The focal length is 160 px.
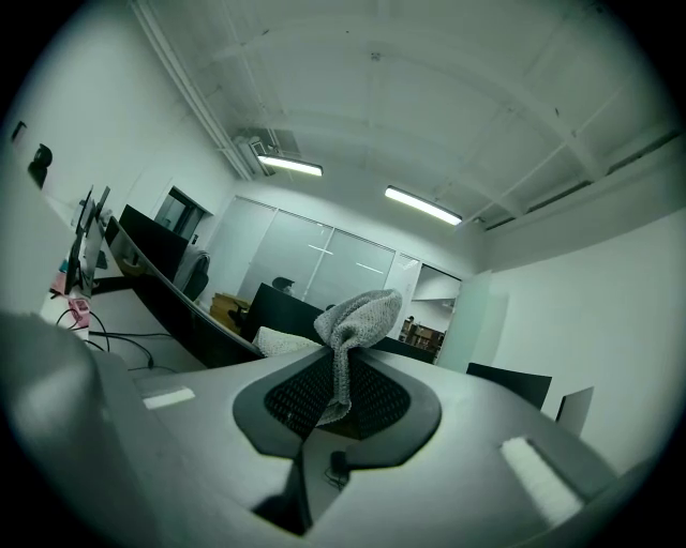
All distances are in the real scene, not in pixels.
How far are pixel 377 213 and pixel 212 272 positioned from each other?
3.328 meters

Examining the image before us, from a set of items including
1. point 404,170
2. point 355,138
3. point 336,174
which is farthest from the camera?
point 336,174

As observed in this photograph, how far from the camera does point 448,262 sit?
8.725 ft

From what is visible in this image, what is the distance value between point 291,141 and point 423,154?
244.8 cm

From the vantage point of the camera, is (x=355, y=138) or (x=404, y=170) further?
(x=404, y=170)

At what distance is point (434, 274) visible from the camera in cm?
266.1

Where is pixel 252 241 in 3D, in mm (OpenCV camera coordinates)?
(-1673, -488, 2728)

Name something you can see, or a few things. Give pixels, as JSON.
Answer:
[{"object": "cloth", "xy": [359, 314]}]

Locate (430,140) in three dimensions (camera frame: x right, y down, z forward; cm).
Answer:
(120.2, -175.9, 172.7)

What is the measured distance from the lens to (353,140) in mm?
2010

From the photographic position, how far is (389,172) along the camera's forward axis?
2.630 m

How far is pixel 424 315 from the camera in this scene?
2548mm

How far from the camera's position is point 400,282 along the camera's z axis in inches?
102.69

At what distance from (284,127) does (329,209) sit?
1601 mm

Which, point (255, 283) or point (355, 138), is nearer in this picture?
point (355, 138)

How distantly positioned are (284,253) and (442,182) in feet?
9.771

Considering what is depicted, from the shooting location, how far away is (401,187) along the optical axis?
2.862m

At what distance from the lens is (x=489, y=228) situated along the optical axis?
2.603 m
